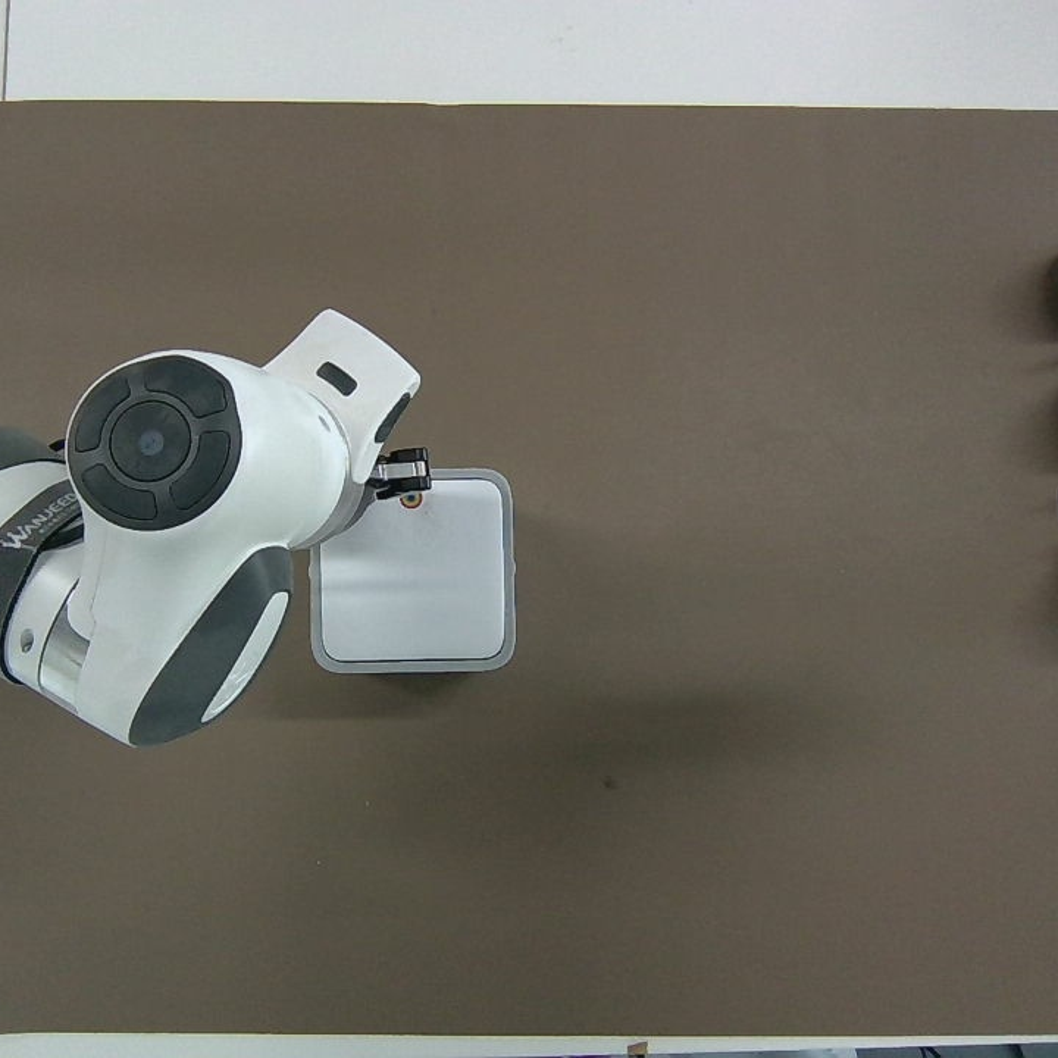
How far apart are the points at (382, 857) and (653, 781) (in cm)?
23.3
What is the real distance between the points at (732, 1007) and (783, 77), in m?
0.80
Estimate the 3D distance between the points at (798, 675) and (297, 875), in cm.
44.8
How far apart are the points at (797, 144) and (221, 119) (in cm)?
51.2
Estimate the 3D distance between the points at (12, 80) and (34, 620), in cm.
68.6
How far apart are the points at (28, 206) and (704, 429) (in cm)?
62.5
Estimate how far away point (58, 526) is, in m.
0.43
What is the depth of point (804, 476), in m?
0.87
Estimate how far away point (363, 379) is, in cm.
52.0
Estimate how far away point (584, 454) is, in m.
0.87
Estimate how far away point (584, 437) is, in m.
0.87
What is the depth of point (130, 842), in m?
0.83
